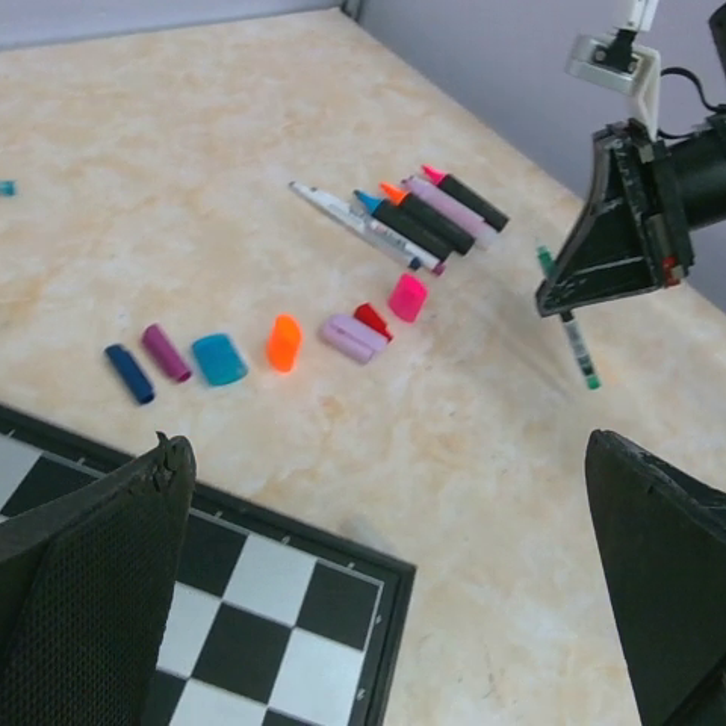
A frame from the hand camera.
### how far left or right do the fingers have to go to be in line with the green pen
[centimeters]
Looks like 10.5 centimetres to the right.

### Say how far the tool tip is from the pink cap at (155, 339). [centimeters]
30.0 centimetres away.

### find the forward offset of the green pen from the fingertips along the tool axis
[centimeters]
About 28.3 centimetres.

